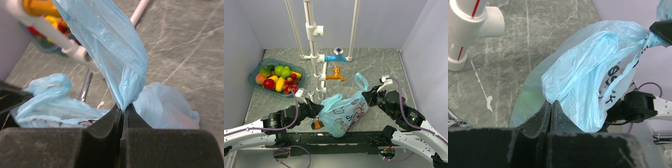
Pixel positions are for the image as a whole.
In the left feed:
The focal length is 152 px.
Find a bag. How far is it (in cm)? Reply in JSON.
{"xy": [123, 106], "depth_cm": 11.2}
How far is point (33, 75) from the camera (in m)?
0.613
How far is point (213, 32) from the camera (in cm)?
42.9
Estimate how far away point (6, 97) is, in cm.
25.7
